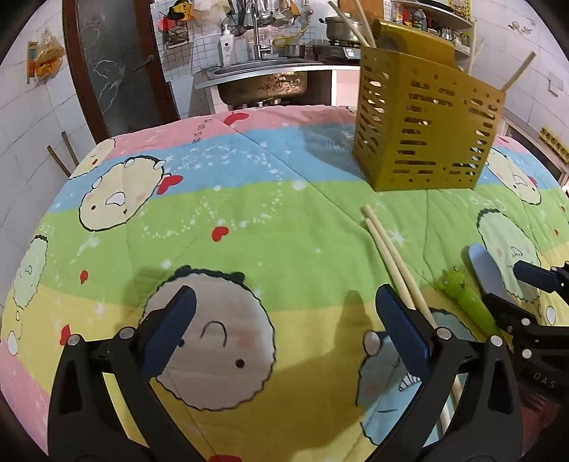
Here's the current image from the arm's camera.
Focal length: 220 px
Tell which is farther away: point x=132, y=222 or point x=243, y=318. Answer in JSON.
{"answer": "point x=132, y=222"}
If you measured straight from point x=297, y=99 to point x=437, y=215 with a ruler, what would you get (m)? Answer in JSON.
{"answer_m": 1.161}
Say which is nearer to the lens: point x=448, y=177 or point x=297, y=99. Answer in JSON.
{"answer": "point x=448, y=177"}
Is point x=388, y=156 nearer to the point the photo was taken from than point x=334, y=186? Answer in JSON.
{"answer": true}
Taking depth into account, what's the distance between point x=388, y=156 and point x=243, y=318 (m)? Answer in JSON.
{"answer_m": 0.170}
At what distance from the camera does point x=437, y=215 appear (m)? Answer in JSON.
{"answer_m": 0.166}
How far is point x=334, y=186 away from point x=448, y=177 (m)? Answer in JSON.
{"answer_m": 0.132}
